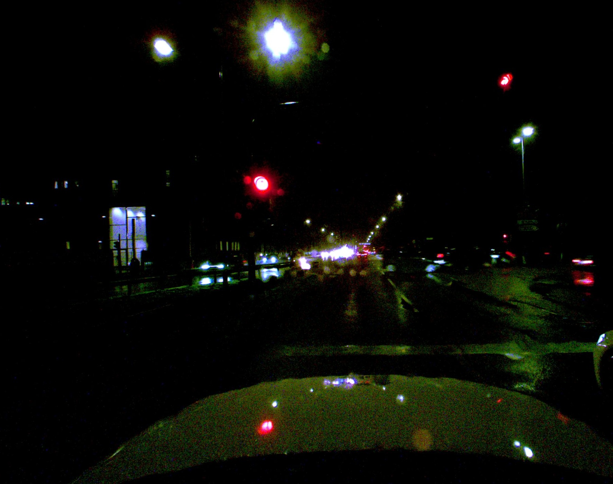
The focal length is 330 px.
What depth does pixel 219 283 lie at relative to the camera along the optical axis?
14.6m

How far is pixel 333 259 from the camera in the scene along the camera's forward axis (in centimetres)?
4222

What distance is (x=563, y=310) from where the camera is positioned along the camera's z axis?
23.4 ft

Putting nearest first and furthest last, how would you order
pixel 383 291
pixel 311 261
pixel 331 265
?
pixel 383 291 < pixel 311 261 < pixel 331 265

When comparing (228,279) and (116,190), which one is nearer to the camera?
(228,279)

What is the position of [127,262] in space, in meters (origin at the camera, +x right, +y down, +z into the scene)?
(-15.02, 1.84, 31.27)

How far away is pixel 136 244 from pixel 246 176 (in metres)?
25.7

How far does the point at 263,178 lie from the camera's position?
9.22m

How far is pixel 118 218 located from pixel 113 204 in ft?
62.6

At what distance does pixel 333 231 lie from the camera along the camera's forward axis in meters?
42.3

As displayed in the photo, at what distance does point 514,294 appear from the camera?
9.92 meters

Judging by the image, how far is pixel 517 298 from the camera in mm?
8982

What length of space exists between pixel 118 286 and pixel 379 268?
14972mm

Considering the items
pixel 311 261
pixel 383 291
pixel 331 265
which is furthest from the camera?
pixel 331 265

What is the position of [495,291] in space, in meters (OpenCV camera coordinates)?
(6.67, 1.73, 10.62)

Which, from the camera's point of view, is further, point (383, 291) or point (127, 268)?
point (127, 268)

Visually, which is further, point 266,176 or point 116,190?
point 116,190

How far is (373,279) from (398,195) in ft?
122

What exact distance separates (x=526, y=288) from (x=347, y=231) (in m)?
31.1

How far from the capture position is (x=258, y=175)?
925 cm

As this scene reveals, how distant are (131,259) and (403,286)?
2587 centimetres

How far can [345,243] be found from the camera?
4207cm

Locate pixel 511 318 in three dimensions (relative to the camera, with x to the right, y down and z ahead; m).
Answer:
(4.54, 1.66, 6.60)
